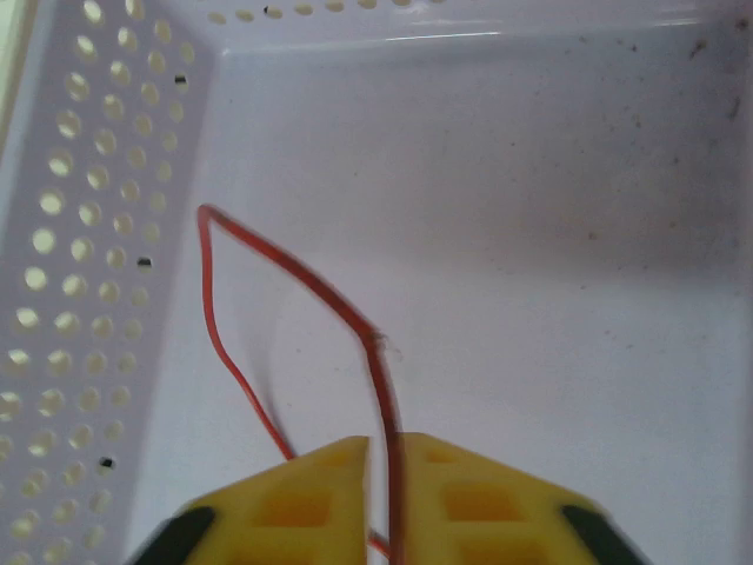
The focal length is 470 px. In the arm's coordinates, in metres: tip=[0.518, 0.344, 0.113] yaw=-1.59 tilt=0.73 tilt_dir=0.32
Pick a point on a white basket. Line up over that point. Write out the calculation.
White basket: pixel (513, 177)
Where the gripper would land: (452, 425)
Offset right in the picture ≈ 0.029 m
Offset up in the picture ≈ 0.095 m
Picture right, in the arm's axes = (cos(yaw), sin(yaw)) = (cos(-1.59), sin(-1.59)) = (-0.019, -1.000)
Picture up, in the arm's axes = (-sin(yaw), cos(yaw)) = (1.000, -0.019)
Move = offset right × picture right + offset up × picture up = 0.029 × (-0.019, -1.000) + 0.095 × (1.000, -0.019) = (0.094, -0.031) m
New position = tip + move = (0.518, 0.344) + (0.094, -0.031) = (0.612, 0.313) m
Distance to move = √(0.094² + (-0.031)²) = 0.099 m
Lined up already (within 0.02 m)? 0.099 ≥ 0.02, so no
